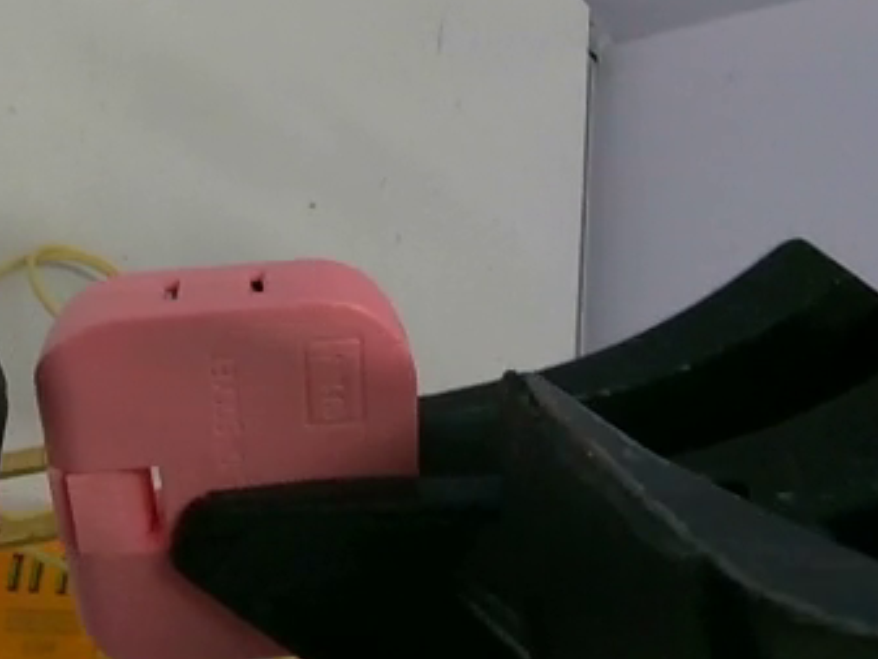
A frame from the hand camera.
What lateral correction lines the TCP up with the flat pink plug at (x=217, y=392)? Answer in cm.
Answer:
0.5cm left
